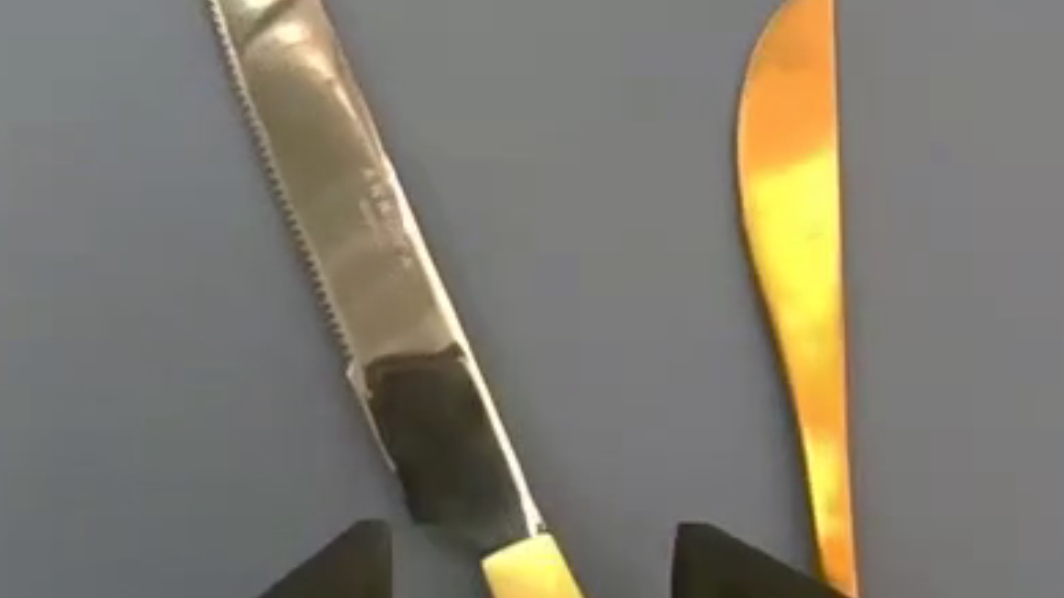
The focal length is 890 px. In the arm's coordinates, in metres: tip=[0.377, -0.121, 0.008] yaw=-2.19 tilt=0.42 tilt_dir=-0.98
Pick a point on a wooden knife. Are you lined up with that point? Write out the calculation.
Wooden knife: at (796, 259)
Spot straight below the gripper: (525, 552)
Error right in the image ≈ 0.040 m
Error up in the image ≈ 0.039 m
Image right, in the arm's axes = (cos(yaw), sin(yaw)) = (cos(-2.19), sin(-2.19)) = (-0.580, -0.814)
Image up, in the arm's axes = (-sin(yaw), cos(yaw)) = (0.814, -0.580)
Move = error right * image right + error up * image up = 0.040 * (-0.580, -0.814) + 0.039 * (0.814, -0.580) = (0.009, -0.055) m
Target = tip + move = (0.377, -0.121) + (0.009, -0.055) = (0.386, -0.176) m
Distance to move = sqrt(0.009^2 + (-0.055)^2) = 0.056 m
Lined up (within 0.02 m)? 0.056 >= 0.02, so no
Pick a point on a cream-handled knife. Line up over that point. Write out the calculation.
Cream-handled knife: at (390, 314)
Spot straight below the gripper: (525, 552)
Error right in the image ≈ -0.017 m
Error up in the image ≈ 0.031 m
Image right, in the arm's axes = (cos(yaw), sin(yaw)) = (cos(-2.19), sin(-2.19)) = (-0.580, -0.814)
Image up, in the arm's axes = (-sin(yaw), cos(yaw)) = (0.814, -0.580)
Move = error right * image right + error up * image up = -0.017 * (-0.580, -0.814) + 0.031 * (0.814, -0.580) = (0.035, -0.004) m
Target = tip + move = (0.377, -0.121) + (0.035, -0.004) = (0.412, -0.125) m
Distance to move = sqrt(0.035^2 + (-0.004)^2) = 0.035 m
Lined up already (within 0.02 m)? 0.035 >= 0.02, so no
